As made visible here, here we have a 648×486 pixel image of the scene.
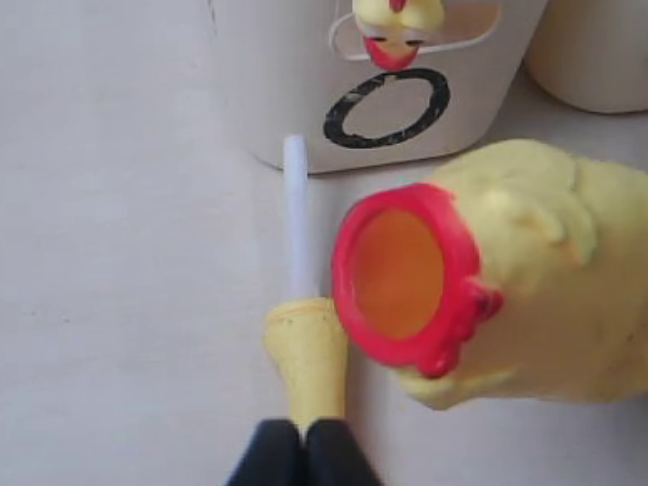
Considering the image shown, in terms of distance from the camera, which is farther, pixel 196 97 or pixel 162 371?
pixel 196 97

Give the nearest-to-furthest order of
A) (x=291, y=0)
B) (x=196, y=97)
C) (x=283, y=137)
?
(x=291, y=0) < (x=283, y=137) < (x=196, y=97)

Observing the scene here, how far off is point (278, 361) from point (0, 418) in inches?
4.96

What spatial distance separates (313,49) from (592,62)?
177mm

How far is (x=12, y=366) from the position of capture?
37.6 cm

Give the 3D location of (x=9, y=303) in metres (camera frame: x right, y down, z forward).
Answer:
(-0.153, 0.029, 0.396)

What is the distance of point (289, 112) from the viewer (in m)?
0.41

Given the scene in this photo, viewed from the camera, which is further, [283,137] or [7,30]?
[7,30]

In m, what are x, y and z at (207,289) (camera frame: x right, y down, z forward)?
(-0.058, 0.023, 0.409)

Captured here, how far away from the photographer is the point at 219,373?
38.3 centimetres

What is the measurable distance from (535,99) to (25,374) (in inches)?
13.02

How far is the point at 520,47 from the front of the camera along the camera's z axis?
0.41 metres

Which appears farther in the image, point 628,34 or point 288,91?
point 628,34

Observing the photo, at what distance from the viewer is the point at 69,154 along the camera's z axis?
45.3 cm

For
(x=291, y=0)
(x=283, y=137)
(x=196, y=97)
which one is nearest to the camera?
(x=291, y=0)

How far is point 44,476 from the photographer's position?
0.35 metres

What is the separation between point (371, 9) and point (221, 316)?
20.9cm

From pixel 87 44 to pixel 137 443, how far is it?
0.26 meters

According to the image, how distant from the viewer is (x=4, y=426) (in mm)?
359

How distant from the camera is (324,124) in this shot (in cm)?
41.2

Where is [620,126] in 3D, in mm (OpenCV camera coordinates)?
(175, -69, 498)

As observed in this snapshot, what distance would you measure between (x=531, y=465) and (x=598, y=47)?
22.5 cm

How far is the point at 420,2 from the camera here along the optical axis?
8.82 inches
